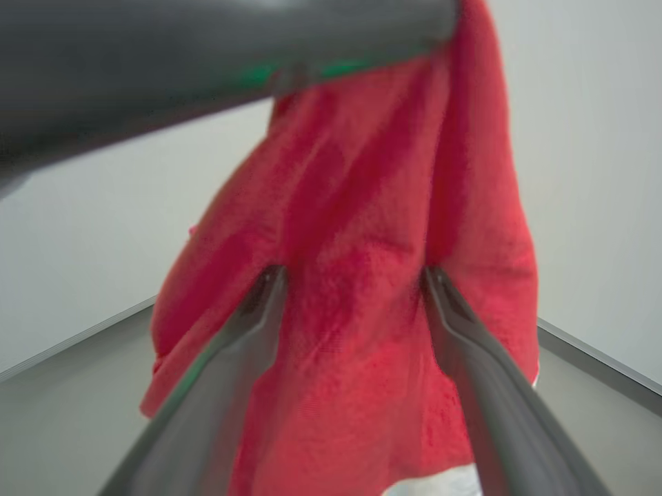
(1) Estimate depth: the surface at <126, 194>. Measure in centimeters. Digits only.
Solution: 51.9
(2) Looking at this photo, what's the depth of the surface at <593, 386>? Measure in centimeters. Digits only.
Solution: 62.8
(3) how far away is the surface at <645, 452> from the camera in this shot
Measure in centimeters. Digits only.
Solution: 53.1
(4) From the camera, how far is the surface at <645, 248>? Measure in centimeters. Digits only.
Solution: 47.8
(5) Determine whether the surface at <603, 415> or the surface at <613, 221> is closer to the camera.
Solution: surface at <613, 221>
